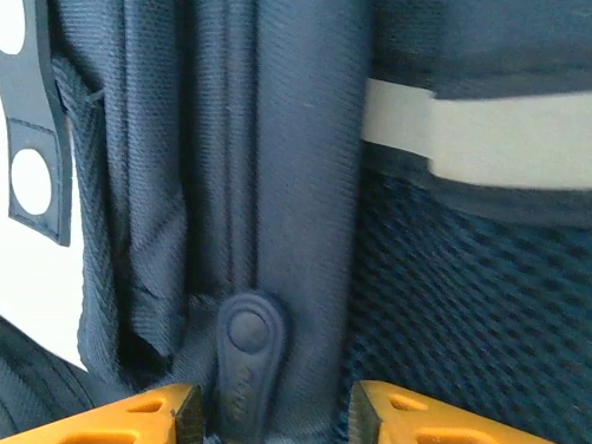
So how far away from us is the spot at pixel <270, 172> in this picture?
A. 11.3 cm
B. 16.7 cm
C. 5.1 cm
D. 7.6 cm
D
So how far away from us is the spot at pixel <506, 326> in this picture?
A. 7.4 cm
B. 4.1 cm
A
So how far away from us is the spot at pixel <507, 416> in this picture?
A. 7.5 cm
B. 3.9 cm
A
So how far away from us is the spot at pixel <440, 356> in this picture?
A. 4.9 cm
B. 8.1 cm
B
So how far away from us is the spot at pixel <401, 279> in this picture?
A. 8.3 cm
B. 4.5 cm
A
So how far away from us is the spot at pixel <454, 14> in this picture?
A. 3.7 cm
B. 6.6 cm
B
